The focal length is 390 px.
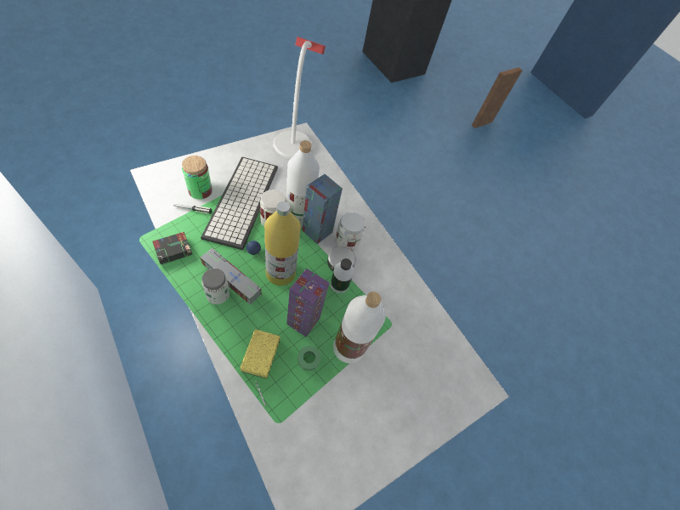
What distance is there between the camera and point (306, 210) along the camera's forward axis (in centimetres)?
114.9

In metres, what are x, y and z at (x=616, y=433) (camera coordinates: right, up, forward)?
(1.189, -0.769, 1.676)

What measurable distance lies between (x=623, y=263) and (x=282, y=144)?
6.627ft

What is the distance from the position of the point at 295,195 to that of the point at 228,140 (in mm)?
1332

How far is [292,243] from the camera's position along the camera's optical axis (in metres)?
0.964

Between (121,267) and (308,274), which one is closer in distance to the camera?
(308,274)

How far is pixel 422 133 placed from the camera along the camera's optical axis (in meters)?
2.539

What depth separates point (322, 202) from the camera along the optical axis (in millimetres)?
1061

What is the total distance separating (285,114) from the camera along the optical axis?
2439 millimetres

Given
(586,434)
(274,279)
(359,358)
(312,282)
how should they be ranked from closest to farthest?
(312,282) → (359,358) → (274,279) → (586,434)

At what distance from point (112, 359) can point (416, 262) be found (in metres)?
1.388

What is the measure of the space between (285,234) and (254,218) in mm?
336

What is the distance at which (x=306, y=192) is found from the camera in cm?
109.0

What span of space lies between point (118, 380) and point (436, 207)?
1723 mm

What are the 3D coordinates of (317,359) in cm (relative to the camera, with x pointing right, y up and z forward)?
(-5.9, -27.1, 101.7)

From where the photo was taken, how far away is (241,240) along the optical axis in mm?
1175

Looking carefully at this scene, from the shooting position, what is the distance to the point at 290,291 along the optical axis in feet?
2.961

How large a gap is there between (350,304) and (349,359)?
0.216 metres

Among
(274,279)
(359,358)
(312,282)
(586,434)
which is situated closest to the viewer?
(312,282)

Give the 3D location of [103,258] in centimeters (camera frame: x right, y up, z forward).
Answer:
(-106.4, -1.7, 175.4)

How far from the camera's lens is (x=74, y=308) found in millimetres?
1218

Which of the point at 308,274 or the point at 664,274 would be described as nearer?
the point at 308,274
